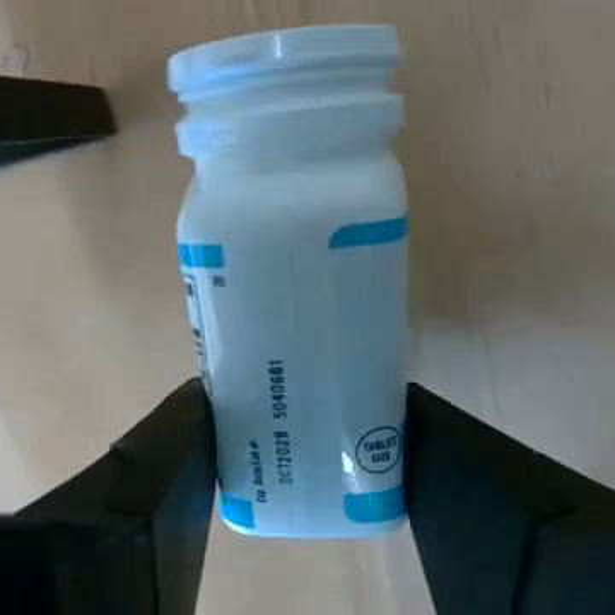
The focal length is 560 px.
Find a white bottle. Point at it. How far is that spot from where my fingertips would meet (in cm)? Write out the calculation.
Where the fingertips would meet: at (314, 409), depth ≈ 11.0 cm
White bottle: at (296, 291), depth ≈ 8.2 cm
Ahead = object depth - fingertip depth = 8.2 - 11.0 = -2.8 cm
Right of the fingertips ≈ -0.5 cm
Down from the fingertips ≈ -2.2 cm
Total distance = √(ahead² + right² + down²) = √((-2.8)² + (-0.5)² + (-2.2)²) = 3.6 cm
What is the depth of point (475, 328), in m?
0.129
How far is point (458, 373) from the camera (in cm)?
13.4
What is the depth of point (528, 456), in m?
0.073
